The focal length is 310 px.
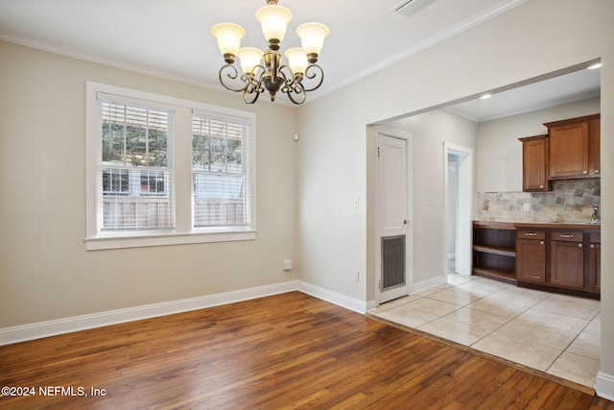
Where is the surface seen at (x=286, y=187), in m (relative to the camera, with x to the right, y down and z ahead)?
(-0.31, -0.26, 4.65)

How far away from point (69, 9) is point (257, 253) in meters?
3.17

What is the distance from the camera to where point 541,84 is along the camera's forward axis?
4016 mm

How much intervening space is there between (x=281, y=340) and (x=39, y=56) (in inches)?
143

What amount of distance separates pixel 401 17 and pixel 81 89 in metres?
3.22

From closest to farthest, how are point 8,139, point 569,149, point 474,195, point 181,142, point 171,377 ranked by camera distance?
1. point 171,377
2. point 8,139
3. point 181,142
4. point 569,149
5. point 474,195

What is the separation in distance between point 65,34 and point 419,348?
4.32 meters

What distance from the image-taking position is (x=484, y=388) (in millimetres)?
2156

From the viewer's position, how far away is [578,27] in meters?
2.08

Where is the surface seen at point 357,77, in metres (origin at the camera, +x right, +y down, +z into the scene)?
(0.61, -1.54, 3.71)

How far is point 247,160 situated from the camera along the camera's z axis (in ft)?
14.0

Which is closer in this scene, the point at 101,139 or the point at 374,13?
the point at 374,13

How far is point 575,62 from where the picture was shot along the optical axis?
209 cm

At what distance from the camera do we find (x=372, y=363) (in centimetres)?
250

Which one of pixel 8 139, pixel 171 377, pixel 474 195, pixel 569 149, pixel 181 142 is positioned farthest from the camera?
pixel 474 195

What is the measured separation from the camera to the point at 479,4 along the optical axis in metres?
2.38

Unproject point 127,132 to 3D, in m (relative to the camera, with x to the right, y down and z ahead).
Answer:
(-2.03, -0.82, 3.46)

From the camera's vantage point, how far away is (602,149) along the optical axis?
2.03 meters

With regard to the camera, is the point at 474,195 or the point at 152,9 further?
the point at 474,195

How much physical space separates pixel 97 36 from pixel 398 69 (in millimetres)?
2955

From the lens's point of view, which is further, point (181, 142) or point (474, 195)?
point (474, 195)

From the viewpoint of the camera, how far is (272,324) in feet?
10.9

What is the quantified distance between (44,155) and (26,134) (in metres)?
0.22
